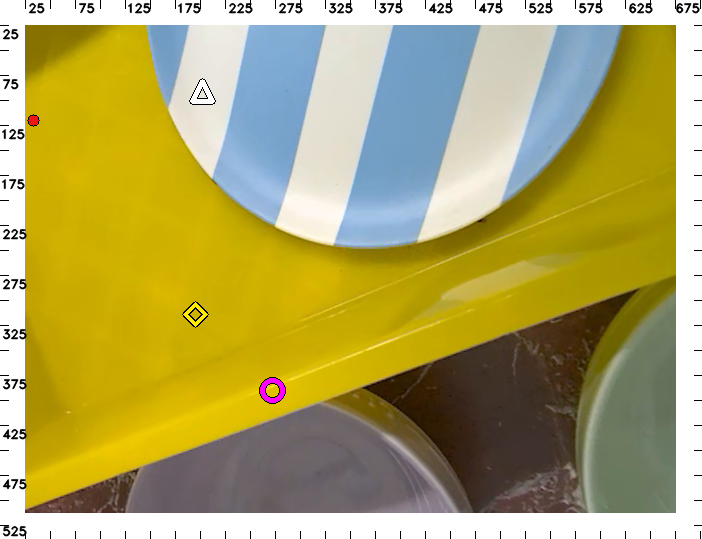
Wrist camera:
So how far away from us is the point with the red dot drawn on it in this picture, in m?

0.318 m

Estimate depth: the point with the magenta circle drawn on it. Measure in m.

0.214 m

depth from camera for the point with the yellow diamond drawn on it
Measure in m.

0.316 m

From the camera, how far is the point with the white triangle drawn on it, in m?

0.289 m

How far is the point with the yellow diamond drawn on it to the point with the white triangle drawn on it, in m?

0.104 m

